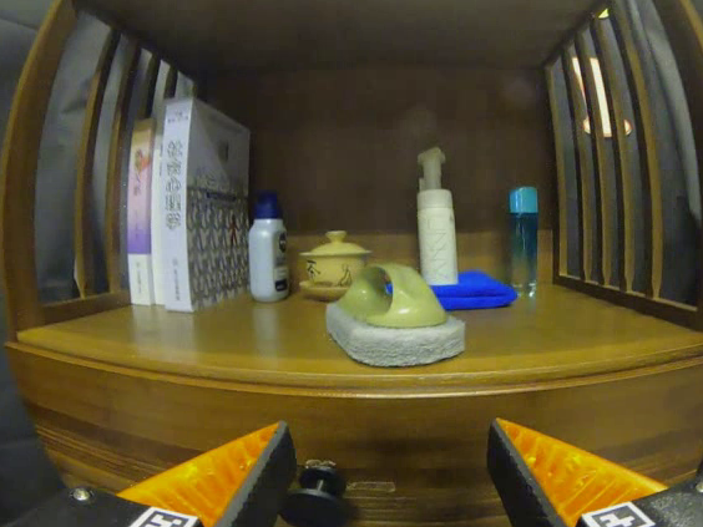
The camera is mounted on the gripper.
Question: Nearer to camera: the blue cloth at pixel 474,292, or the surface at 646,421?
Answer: the surface at 646,421

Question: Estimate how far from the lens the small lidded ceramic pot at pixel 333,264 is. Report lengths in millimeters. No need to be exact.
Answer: 438 millimetres

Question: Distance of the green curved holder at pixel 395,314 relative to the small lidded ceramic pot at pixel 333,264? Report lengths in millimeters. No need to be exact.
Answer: 217 millimetres

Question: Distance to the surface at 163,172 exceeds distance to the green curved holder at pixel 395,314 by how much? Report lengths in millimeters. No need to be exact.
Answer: 147 millimetres

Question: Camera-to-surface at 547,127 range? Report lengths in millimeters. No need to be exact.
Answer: 508 millimetres

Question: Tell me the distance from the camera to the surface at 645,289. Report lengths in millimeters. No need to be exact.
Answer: 298 millimetres

